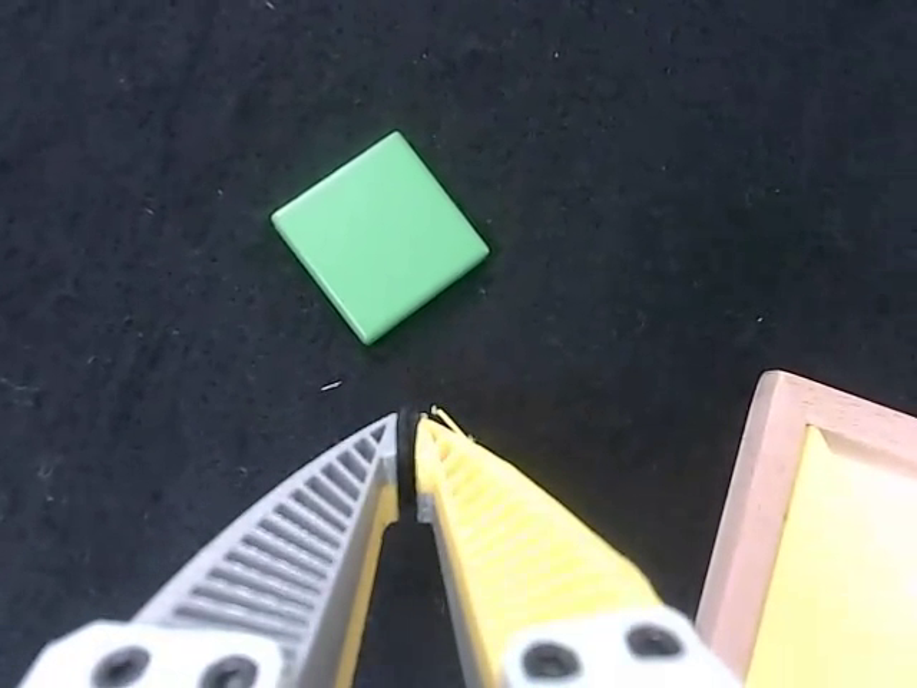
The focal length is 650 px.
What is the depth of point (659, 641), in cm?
7.6
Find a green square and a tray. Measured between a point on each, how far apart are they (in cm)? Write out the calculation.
Green square: pixel (378, 238), depth ≈ 14.4 cm
Tray: pixel (747, 545), depth ≈ 14.8 cm
Difference in the image plane ≈ 10.8 cm
Depth difference = 14.8 − 14.4 = 0.4 cm
Distance = √(difference in the image plane² + depth difference²) = √(10.8² + 0.4²) = 10.8 cm
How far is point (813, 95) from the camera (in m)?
0.167
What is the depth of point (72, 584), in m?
0.137
